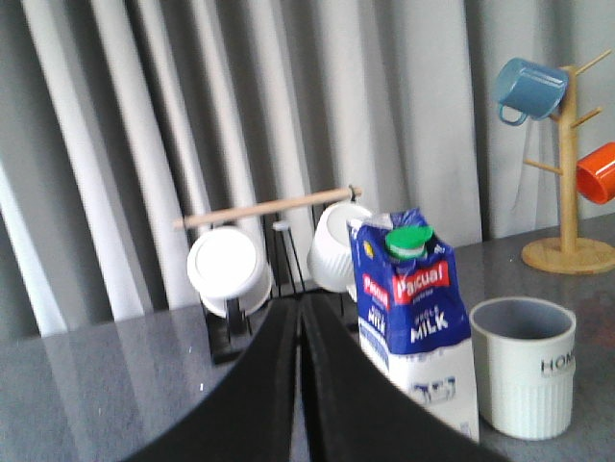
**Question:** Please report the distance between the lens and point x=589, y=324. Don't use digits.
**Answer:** twenty-one inches

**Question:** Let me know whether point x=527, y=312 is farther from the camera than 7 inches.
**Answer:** yes

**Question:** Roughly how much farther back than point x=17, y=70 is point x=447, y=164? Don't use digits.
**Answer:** six inches

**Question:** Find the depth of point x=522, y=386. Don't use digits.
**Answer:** fifteen inches

